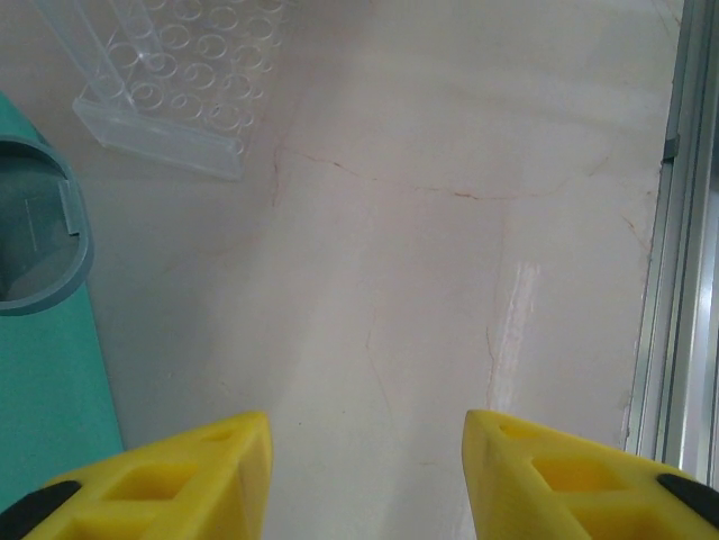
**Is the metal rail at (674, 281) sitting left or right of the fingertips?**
That's right.

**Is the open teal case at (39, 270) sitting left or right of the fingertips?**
That's left.

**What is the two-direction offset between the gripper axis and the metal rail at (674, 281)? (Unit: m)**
Move 0.186 meters right and 0.048 meters down.

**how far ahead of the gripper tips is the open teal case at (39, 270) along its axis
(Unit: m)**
The open teal case at (39, 270): 0.033 meters.

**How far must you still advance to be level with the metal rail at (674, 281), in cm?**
16.5 centimeters from the fingertips.

